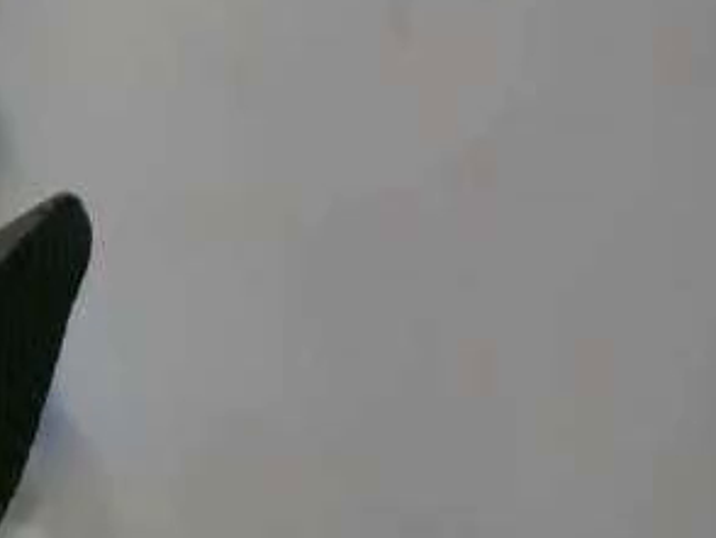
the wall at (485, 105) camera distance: 44.2 centimeters
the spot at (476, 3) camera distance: 44.3 centimeters
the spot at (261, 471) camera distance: 43.8 centimeters
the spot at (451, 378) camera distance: 43.8 centimeters
